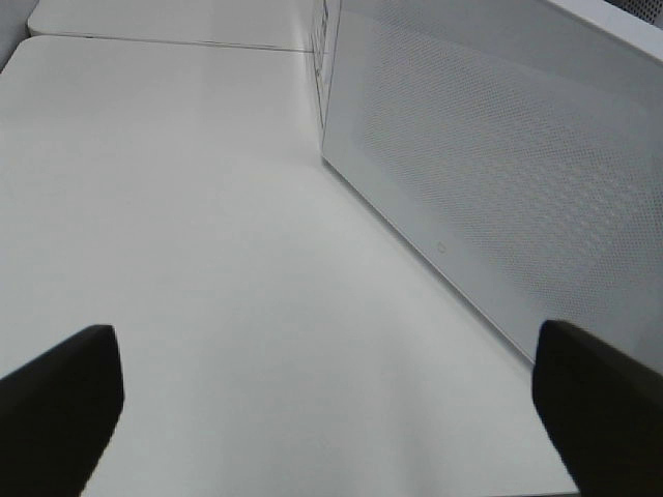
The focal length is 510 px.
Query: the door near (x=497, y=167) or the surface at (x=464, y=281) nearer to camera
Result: The door near (x=497, y=167)
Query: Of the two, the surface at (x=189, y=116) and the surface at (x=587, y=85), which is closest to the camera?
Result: The surface at (x=587, y=85)
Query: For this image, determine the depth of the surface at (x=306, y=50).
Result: Around 69.1 cm
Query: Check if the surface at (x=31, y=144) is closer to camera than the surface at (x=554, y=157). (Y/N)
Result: N
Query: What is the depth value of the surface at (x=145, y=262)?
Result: Around 43.6 cm
